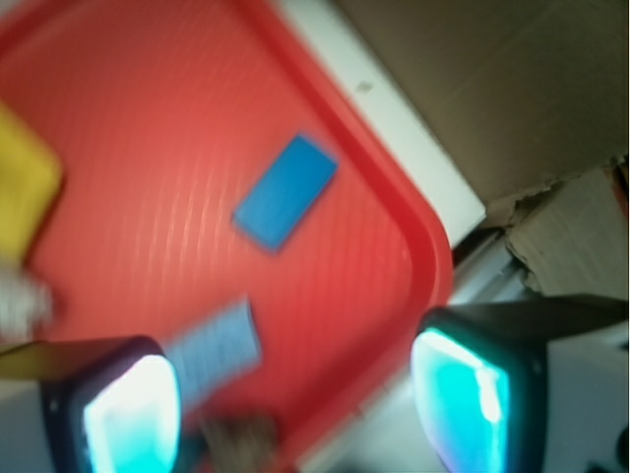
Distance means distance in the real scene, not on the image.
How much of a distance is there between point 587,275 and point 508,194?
9.4 centimetres

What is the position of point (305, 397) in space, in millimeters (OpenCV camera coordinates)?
(3, 85, 175)

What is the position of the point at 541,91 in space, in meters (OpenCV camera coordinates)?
(0.109, -0.067, 0.136)

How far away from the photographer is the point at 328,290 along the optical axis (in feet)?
0.616

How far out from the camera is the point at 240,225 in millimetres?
175

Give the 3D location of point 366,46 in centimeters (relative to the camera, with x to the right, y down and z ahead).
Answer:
(4.4, -12.7, 20.6)

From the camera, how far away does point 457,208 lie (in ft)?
0.690

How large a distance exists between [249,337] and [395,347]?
78mm

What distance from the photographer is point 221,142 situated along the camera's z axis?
0.188 metres

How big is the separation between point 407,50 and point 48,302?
24.1 cm

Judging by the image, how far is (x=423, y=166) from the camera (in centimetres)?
21.0

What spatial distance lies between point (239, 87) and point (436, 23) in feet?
0.373

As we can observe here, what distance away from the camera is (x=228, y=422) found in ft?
0.518

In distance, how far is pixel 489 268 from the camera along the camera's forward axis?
202 millimetres

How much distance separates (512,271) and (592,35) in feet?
0.465

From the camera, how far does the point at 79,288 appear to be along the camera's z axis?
170 mm

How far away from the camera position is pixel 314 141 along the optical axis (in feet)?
0.639

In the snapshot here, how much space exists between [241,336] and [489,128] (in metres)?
0.174
